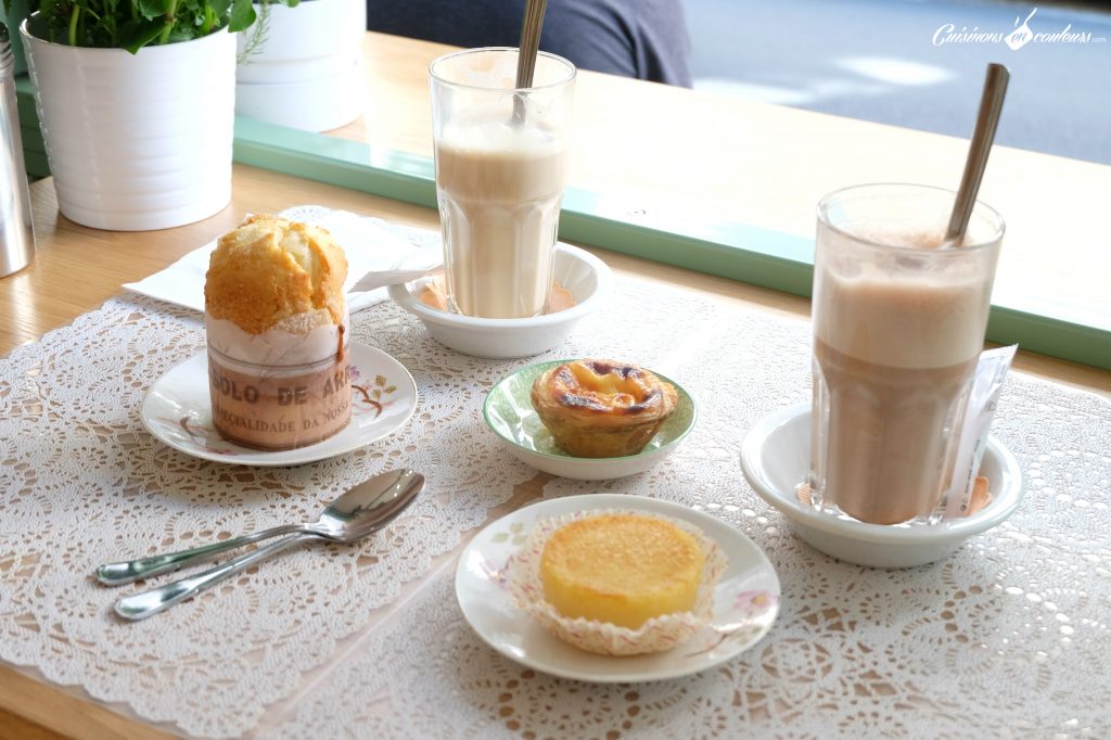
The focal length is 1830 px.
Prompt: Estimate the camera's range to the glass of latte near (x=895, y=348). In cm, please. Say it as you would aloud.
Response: seventy-six centimetres

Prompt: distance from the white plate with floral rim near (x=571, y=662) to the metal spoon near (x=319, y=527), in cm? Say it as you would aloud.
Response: fourteen centimetres

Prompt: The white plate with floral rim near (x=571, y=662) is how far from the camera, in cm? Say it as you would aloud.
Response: seventy-one centimetres

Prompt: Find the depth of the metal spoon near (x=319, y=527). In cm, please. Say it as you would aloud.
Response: eighty centimetres

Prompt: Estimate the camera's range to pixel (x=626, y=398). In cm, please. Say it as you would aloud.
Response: eighty-five centimetres

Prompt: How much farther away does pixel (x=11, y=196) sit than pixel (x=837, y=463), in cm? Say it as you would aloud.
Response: twenty-five centimetres

